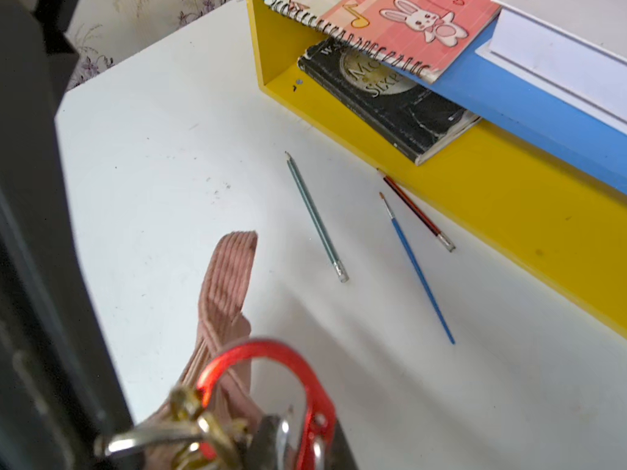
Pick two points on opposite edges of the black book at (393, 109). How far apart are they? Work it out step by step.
True size ≈ 21.8 cm
Edges: (301, 57), (450, 142)
Apparent size = √((450 - 301)² + (142 - 57)²) = 172 px
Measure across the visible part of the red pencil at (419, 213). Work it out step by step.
True size ≈ 11.2 cm
Edges: (379, 170), (453, 250)
Apparent size = √((453 - 379)² + (250 - 170)²) = 109 px
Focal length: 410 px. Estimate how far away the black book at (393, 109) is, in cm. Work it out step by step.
Distance from the camera = focal length × true size / apparent size = 410 × 21.8 / 172 = 52.0 cm
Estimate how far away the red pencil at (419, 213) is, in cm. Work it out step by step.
Distance from the camera = focal length × true size / apparent size = 410 × 11.2 / 109 = 42.1 cm
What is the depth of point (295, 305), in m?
0.39
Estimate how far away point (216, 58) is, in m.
0.61
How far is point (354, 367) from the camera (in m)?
0.35
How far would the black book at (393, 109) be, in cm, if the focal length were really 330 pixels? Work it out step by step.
Distance from the camera = focal length × true size / apparent size = 330 × 21.8 / 172 = 41.8 cm
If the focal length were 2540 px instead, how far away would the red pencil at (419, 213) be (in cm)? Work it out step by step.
Distance from the camera = focal length × true size / apparent size = 2540 × 11.2 / 109 = 261.0 cm
